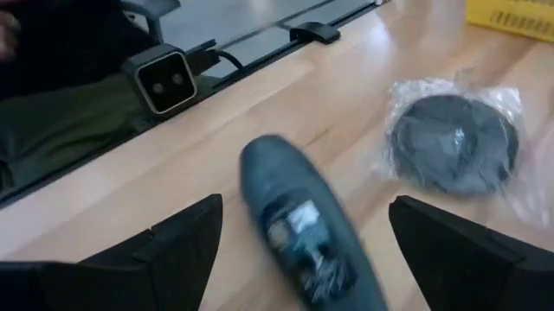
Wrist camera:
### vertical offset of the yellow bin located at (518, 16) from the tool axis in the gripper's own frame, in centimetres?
9.2 up

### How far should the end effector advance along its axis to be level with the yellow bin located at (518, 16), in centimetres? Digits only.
22.9

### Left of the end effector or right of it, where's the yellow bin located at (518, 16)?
right

